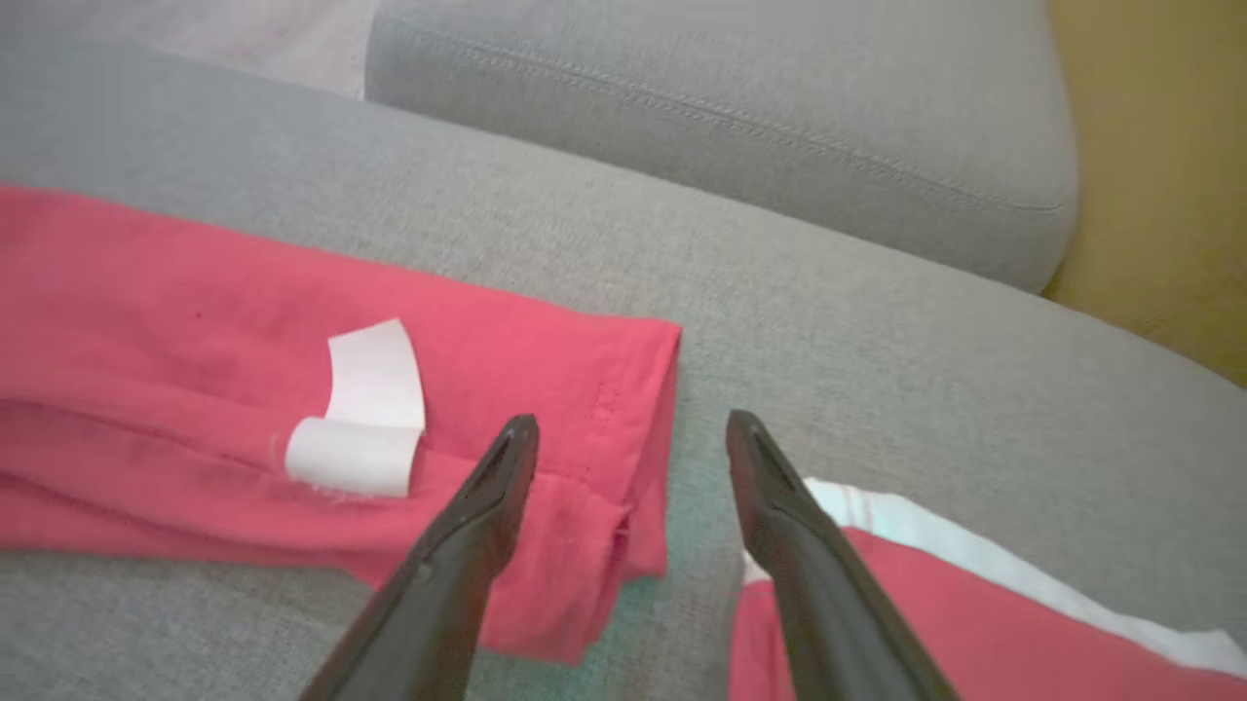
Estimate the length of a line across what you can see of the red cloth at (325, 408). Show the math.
Physical size ~ 8.9 cm
Edge pixels: (293, 564), (357, 260)
Size in pixels = sqrt((357 - 293)**2 + (564 - 260)**2) = 311 px
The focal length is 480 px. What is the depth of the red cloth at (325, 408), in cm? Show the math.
Distance = focal length * physical size / size in pixels = 480 * 8.9 / 311 = 13.7 cm
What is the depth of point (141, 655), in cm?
10.7
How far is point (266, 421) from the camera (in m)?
0.11
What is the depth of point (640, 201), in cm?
22.0
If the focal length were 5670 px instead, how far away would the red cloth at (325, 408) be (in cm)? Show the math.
Distance = focal length * physical size / size in pixels = 5670 * 8.9 / 311 = 162.3 cm
